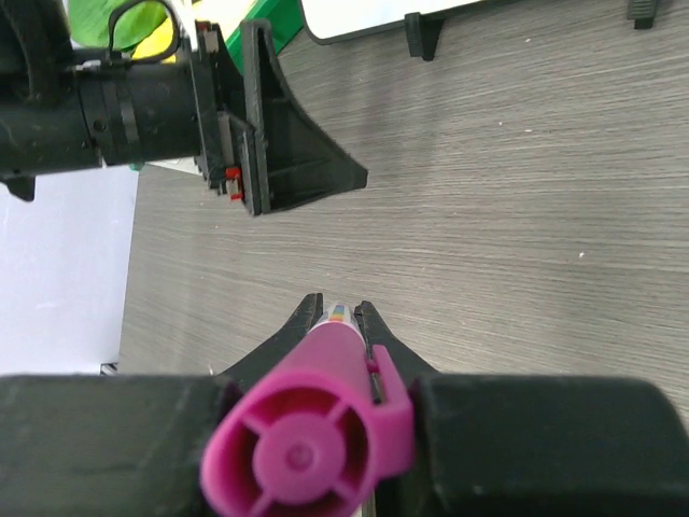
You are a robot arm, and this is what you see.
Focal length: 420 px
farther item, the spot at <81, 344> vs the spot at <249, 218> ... spot at <81, 344>
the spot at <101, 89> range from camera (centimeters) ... 21.8
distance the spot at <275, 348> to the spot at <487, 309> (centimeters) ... 22.9
